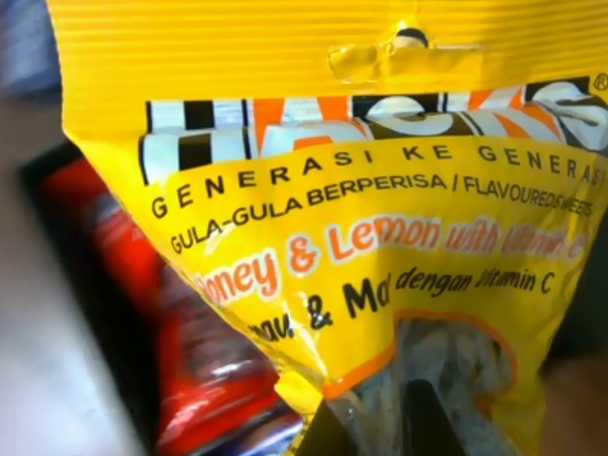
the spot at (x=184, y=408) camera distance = 23.1 centimetres
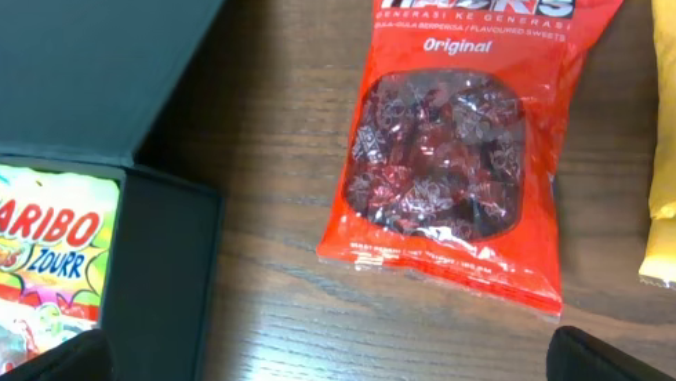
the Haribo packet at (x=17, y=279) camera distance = 24.7 centimetres
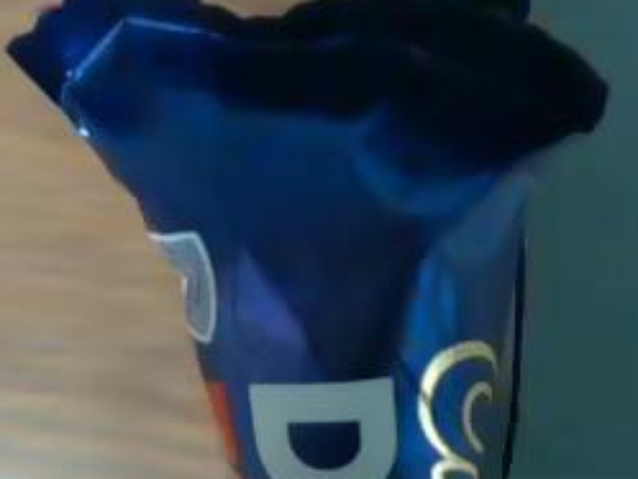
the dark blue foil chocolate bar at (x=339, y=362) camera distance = 5.3 centimetres
